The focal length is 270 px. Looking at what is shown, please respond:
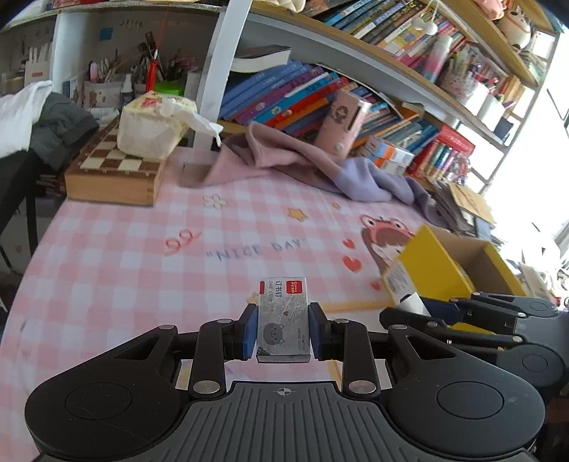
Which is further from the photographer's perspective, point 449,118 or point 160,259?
point 449,118

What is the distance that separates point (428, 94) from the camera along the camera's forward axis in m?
0.601

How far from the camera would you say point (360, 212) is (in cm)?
53.8

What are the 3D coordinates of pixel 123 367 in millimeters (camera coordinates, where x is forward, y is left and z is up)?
(60, 47, -35)

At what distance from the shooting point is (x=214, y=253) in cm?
32.6

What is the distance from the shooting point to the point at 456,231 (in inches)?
25.53

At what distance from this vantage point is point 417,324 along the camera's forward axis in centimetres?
16.1

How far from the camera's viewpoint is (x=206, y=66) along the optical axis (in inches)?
15.86

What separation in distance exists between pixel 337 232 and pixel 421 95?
65.4 cm

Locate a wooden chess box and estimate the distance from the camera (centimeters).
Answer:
(117, 174), 29.6 centimeters

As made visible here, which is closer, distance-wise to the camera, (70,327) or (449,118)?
(70,327)

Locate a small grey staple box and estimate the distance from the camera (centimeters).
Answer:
[283, 320], 13.8 centimeters

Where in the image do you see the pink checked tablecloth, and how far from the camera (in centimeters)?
(142, 256), 28.3 centimeters

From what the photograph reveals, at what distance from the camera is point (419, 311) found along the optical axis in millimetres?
180

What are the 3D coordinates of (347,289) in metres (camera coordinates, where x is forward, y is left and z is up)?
(0.360, -0.085, -0.061)

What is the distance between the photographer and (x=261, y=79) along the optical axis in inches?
19.99

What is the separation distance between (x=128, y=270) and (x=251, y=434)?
276 millimetres

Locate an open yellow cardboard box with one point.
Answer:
(448, 259)

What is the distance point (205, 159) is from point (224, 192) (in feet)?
0.362

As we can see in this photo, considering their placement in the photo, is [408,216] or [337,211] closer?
[337,211]

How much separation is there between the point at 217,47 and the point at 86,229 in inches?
14.71

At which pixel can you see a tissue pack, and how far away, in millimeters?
(153, 128), 307 millimeters
